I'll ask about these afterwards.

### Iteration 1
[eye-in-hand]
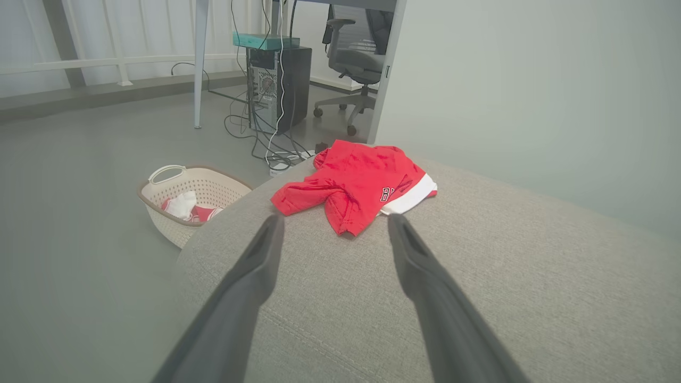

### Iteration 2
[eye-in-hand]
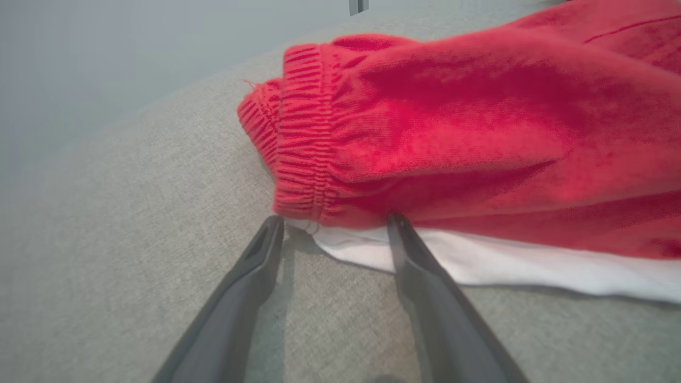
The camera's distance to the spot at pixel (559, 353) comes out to 8.6 cm.
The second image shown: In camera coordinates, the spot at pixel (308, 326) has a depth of 9.6 cm.
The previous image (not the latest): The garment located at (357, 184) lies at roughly 37.0 cm from the camera.
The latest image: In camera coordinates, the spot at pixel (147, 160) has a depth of 17.1 cm.
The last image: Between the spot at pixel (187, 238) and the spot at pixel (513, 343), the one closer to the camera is the spot at pixel (513, 343).
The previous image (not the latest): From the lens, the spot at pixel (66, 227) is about 80.0 cm away.
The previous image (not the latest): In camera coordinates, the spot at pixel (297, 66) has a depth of 157.8 cm.
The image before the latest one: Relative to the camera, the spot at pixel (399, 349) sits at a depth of 23.0 cm.
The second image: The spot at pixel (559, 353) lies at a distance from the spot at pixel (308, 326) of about 8.8 cm.
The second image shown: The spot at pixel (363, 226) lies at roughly 10.7 cm from the camera.
